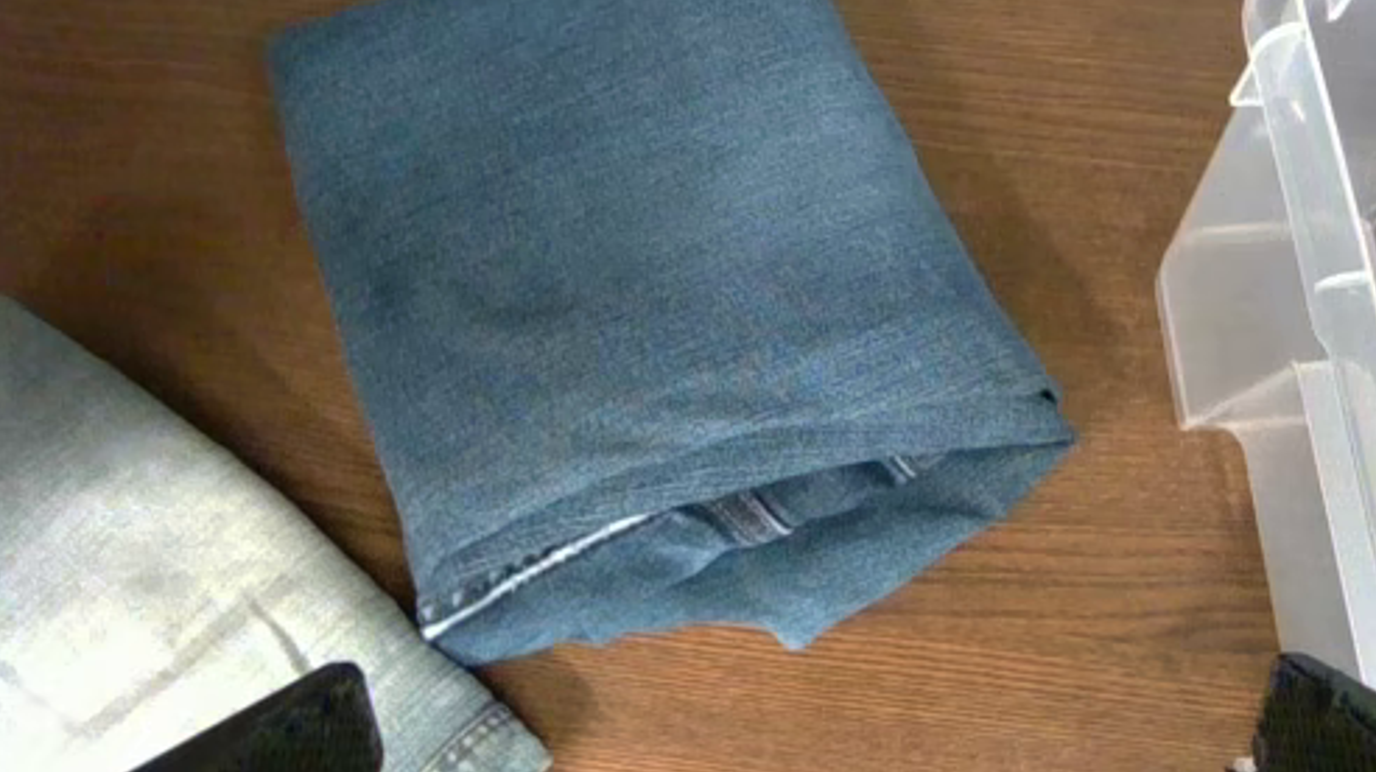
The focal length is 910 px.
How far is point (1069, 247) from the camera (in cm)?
32.9
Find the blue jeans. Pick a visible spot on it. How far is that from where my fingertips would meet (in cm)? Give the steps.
Where the fingertips would meet: at (816, 709), depth ≈ 9.5 cm
Blue jeans: at (706, 390), depth ≈ 25.4 cm
Ahead = object depth - fingertip depth = 25.4 - 9.5 = 15.9 cm
Right of the fingertips ≈ -3.2 cm
Down from the fingertips ≈ -3.3 cm
Straight-line distance = √(ahead² + right² + down²) = √(15.9² + (-3.2)² + (-3.3)²) = 16.6 cm
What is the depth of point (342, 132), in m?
0.29
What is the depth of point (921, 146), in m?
0.34
